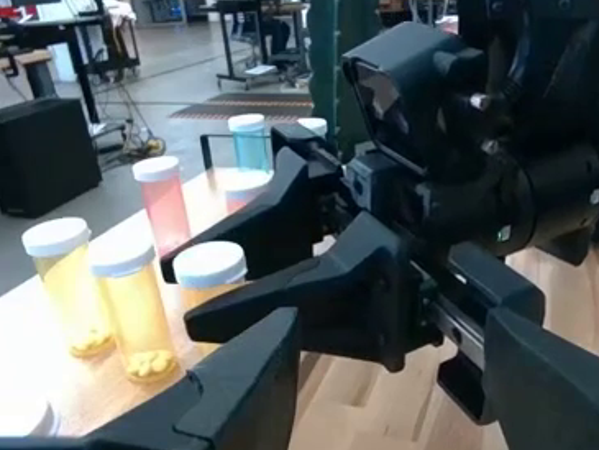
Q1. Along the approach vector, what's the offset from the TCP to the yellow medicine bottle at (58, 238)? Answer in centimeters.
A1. approx. 11.7cm

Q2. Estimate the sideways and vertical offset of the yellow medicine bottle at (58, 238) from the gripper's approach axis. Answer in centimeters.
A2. 13.8cm left, then 2.1cm down

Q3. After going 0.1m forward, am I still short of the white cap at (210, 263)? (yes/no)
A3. no

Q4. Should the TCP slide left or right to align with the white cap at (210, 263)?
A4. left

